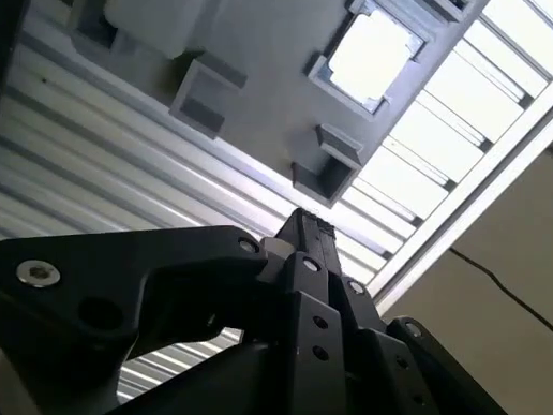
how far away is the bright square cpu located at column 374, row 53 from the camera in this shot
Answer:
Close to 26.9cm.
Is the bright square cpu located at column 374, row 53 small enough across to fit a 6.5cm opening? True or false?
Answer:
True
